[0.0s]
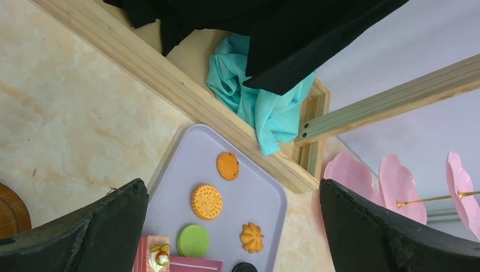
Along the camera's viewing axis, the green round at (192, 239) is 0.372 m out.
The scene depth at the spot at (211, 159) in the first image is 0.438 m.
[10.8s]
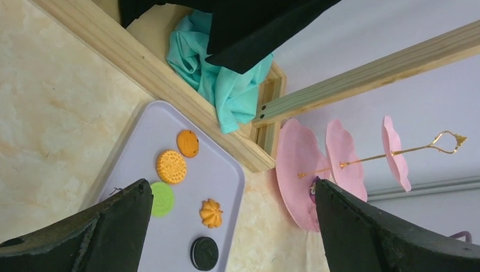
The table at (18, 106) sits 0.297 m from the camera.
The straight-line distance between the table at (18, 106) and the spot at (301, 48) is 0.500 m.
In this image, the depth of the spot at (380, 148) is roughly 0.823 m.
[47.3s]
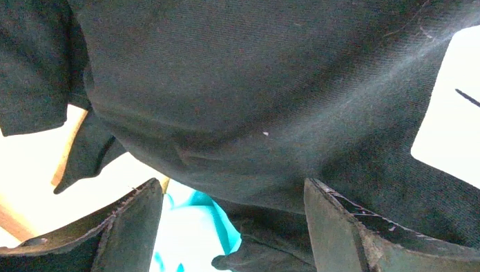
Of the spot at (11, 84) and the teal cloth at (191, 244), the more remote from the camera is the teal cloth at (191, 244).
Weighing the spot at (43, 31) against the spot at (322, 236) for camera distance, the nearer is the spot at (322, 236).
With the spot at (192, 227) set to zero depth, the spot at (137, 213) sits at -0.145 m.
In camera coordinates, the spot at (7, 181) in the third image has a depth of 0.194 m.
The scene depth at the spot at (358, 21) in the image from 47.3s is 0.106 m.
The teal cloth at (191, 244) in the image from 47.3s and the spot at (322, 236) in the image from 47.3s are 0.154 m apart.
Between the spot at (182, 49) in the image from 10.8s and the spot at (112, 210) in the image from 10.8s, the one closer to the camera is the spot at (112, 210) in the image from 10.8s.
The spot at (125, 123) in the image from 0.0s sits 0.369 m from the camera.
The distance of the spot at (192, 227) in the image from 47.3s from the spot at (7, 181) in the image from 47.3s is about 0.138 m.
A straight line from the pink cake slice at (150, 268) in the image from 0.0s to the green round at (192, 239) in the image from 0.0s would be 0.081 m long.
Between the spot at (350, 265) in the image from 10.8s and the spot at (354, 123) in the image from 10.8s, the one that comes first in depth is the spot at (350, 265) in the image from 10.8s.
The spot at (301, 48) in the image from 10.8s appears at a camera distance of 0.620 m.
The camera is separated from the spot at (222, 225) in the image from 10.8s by 0.467 m.
